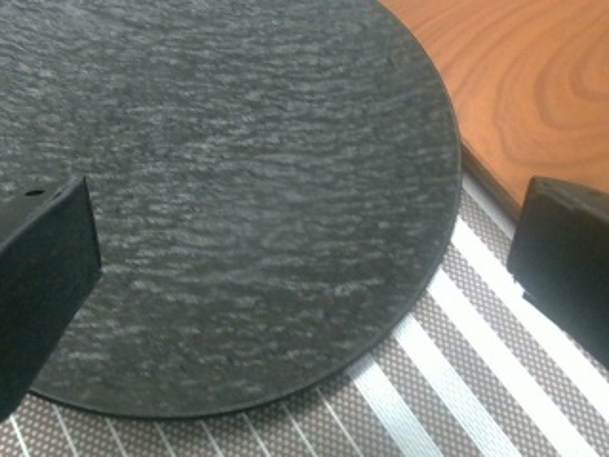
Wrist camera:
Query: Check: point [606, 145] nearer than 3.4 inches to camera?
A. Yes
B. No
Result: B
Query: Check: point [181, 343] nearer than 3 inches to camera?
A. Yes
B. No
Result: B
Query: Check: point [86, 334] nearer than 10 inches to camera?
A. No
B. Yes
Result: B
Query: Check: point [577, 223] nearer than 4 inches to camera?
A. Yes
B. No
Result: A
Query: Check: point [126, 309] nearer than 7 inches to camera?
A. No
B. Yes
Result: B
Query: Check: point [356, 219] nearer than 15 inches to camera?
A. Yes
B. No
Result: A
